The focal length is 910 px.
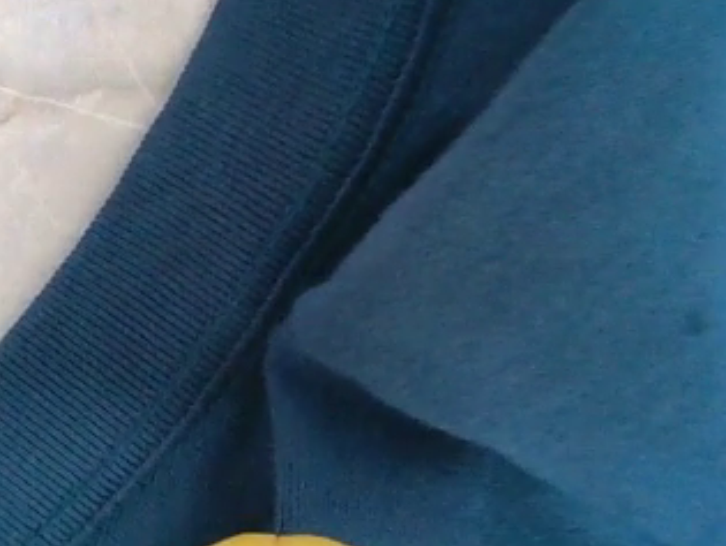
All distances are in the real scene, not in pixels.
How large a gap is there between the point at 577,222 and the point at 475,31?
1.07 inches

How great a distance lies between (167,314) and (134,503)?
2.3cm

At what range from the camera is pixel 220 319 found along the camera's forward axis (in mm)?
106

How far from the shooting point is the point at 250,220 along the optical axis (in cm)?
10.5

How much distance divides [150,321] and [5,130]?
28 millimetres

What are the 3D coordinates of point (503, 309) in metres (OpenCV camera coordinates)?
(0.015, 0.004, 0.098)

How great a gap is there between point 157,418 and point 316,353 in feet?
0.068

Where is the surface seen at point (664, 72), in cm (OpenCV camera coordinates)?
(3.1, -2.1, 9.5)

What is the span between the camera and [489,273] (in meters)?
0.098

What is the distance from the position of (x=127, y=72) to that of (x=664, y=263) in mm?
63

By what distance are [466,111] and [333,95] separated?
0.016 meters

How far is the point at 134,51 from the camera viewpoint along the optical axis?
0.102 meters

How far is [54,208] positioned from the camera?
0.104 meters

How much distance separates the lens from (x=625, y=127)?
95 mm

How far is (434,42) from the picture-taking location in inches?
4.16

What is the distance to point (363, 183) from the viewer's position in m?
0.106

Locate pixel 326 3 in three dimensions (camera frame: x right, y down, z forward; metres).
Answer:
(-0.004, -0.031, 0.102)

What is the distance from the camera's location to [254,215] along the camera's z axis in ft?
0.344
